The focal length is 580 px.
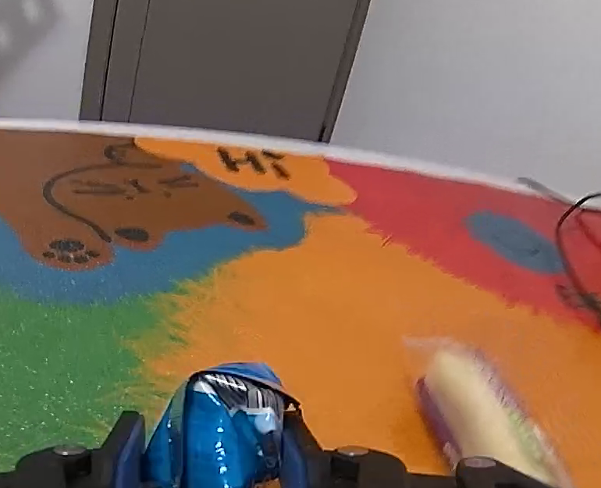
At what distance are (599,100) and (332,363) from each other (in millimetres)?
1003

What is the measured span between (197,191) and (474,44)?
1.211 m

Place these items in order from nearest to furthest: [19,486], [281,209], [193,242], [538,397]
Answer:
[19,486] → [538,397] → [193,242] → [281,209]

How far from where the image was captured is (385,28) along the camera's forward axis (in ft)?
5.725

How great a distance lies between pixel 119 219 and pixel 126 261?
43 mm

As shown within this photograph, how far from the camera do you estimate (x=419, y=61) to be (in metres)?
1.578

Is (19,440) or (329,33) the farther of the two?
(329,33)

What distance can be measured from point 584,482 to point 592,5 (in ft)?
3.529

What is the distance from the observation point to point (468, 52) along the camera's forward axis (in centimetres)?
137.8

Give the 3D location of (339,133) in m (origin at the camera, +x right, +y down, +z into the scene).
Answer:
(0.142, -0.386, 2.011)

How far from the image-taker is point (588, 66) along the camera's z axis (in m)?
1.026

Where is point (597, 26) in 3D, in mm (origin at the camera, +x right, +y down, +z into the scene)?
(603, -434, 996)

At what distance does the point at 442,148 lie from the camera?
1488 mm

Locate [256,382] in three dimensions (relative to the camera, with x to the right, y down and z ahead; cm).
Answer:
(-1.1, 3.5, 14.3)

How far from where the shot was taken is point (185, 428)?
12.9 cm

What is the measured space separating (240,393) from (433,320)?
198mm

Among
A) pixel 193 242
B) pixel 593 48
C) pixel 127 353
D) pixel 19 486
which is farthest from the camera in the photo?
pixel 593 48

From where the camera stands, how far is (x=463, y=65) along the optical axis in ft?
4.598

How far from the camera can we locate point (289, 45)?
185.2 centimetres

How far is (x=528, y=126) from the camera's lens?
119.8 centimetres

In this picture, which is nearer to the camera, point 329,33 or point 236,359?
point 236,359

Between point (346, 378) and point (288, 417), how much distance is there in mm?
117
